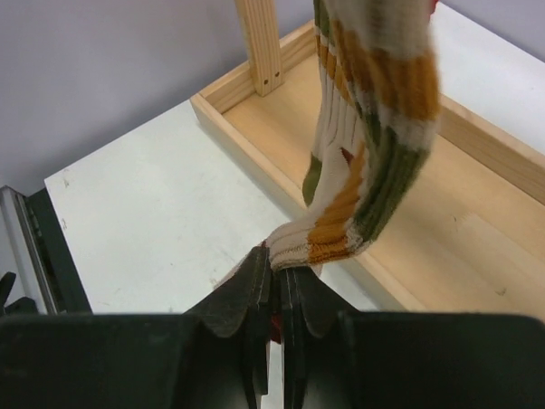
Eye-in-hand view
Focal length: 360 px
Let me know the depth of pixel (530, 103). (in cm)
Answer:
46.4 cm
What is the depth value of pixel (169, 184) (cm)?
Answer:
48.9 cm
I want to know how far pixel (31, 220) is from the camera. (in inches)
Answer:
20.0 in
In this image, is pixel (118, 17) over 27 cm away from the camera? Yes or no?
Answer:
yes
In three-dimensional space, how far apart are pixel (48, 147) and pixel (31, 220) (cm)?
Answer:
10.8 cm
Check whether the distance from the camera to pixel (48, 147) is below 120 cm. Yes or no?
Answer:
yes
